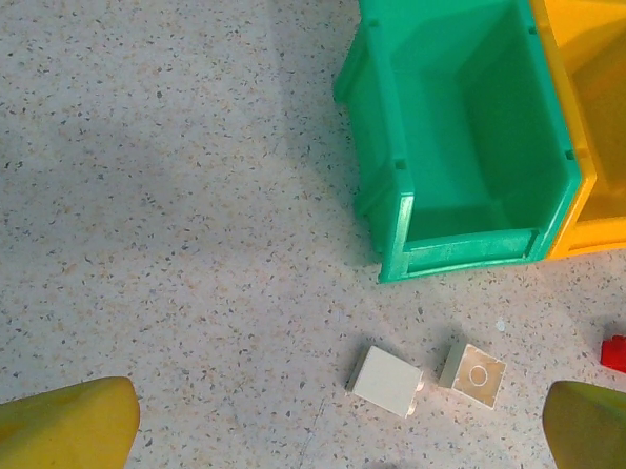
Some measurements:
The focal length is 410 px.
<question>With the camera turning leftward, would whatever is at the centre of the current view leave the shot earlier or later than the green rectangular plastic bin seen at [470, 179]? Format: JSON</question>
<answer>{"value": "later"}</answer>
<question>If the green rectangular plastic bin seen at [470, 179] were pushed a little toward the right edge of the frame, would it get farther from the centre? Format: JSON</question>
<answer>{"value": "yes"}</answer>
